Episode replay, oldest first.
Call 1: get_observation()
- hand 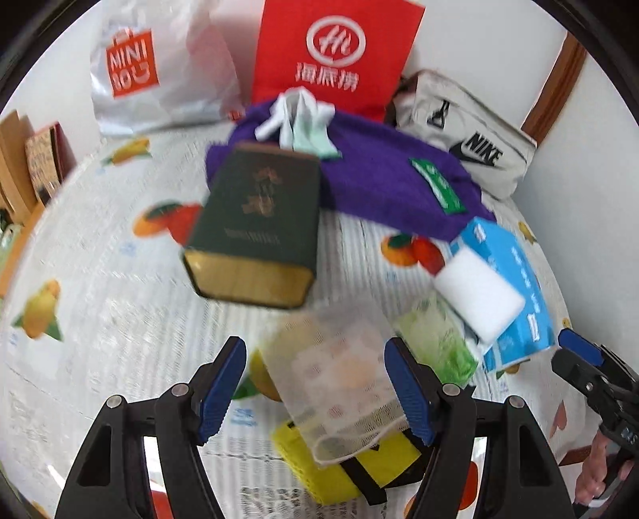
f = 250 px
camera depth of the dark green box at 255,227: 13.5 centimeters.
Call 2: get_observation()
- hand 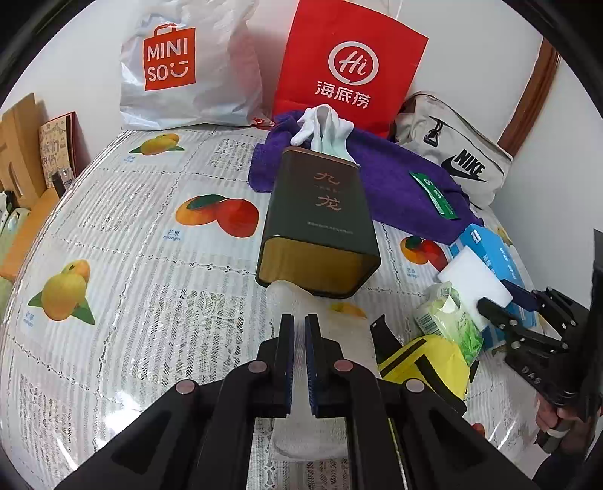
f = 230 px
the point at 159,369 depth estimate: 12.2 centimeters.
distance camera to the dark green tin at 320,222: 14.7 centimeters.
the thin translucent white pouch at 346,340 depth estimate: 13.6 centimeters.
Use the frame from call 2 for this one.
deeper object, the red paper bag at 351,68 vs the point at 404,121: The point at 404,121.
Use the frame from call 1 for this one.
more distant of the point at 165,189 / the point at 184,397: The point at 165,189.
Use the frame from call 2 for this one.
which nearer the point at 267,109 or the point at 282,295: The point at 282,295.
